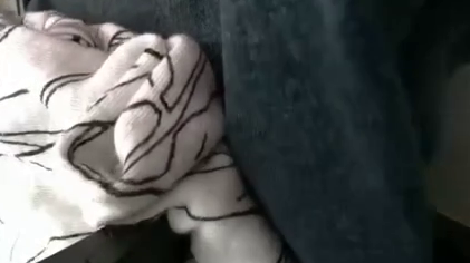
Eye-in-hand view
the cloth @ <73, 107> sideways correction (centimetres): left by 5
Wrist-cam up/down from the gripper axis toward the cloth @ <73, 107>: up
